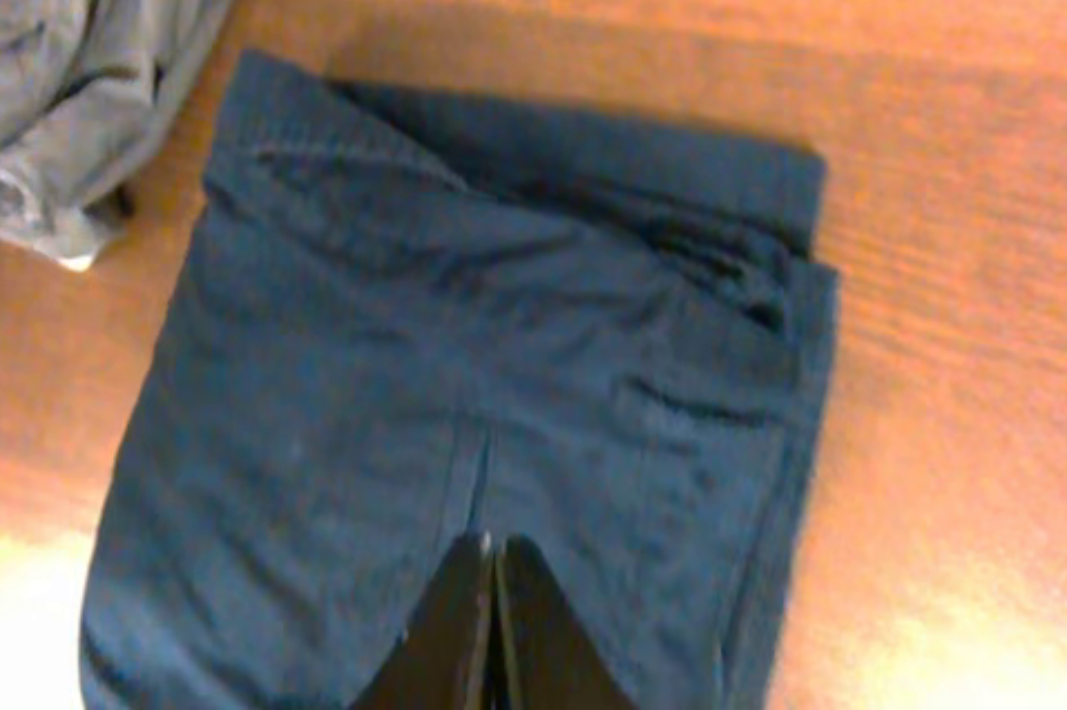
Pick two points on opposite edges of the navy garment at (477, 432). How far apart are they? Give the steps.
True size ≈ 25.1 cm
Endpoints: (147, 375), (805, 490)
Size in pixels = √((805 - 147)² + (490 - 375)²) = 668 px
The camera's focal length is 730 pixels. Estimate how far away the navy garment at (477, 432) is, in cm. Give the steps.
Depth = focal length · true size / size in pixels = 730 · 25.1 / 668 = 27.4 cm
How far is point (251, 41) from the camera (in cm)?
33.4
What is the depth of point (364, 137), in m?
0.270
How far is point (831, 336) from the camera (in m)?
0.246
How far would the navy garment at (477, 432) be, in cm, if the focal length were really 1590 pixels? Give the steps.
Depth = focal length · true size / size in pixels = 1590 · 25.1 / 668 = 59.7 cm
